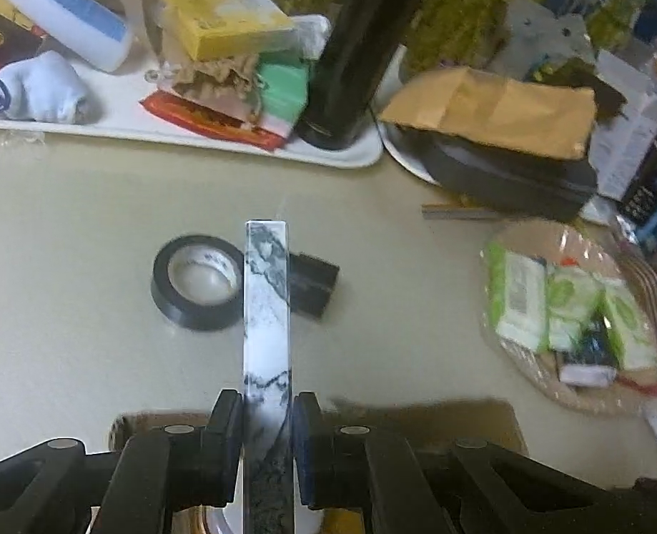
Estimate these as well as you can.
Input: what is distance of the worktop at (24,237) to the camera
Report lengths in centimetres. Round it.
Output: Estimated at 34 centimetres.
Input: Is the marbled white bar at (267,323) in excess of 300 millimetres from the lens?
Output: No
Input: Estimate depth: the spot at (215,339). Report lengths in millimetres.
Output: The depth is 351 millimetres.
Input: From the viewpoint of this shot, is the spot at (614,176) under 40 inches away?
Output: Yes
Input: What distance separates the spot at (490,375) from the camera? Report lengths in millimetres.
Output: Close to 422 millimetres.
